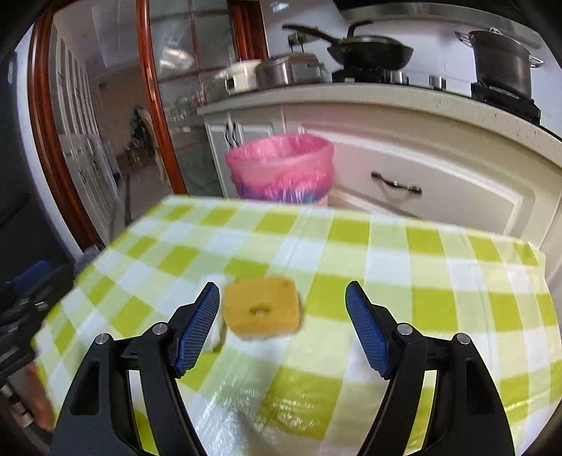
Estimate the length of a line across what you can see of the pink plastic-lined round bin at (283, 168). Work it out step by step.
Physical size ~ 21.6 cm
Edge pixels: (229, 167), (334, 169)
Apparent size = sqrt((334 - 229)**2 + (169 - 167)**2) = 105 px
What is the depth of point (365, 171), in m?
0.476
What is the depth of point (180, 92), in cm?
107.7
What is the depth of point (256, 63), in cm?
94.6
